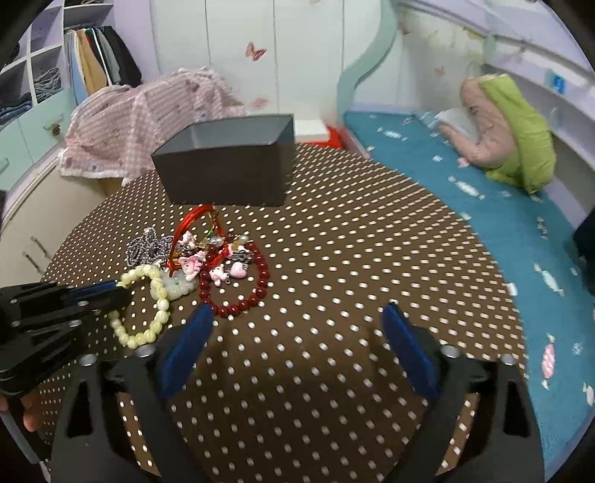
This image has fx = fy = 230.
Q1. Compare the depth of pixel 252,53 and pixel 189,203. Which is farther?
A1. Pixel 252,53

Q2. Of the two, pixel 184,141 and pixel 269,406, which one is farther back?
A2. Pixel 184,141

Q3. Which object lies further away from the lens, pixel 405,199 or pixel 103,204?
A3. Pixel 103,204

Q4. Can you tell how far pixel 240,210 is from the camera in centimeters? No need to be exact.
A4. About 23 centimeters

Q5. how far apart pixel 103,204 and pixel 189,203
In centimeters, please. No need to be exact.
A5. About 19 centimeters

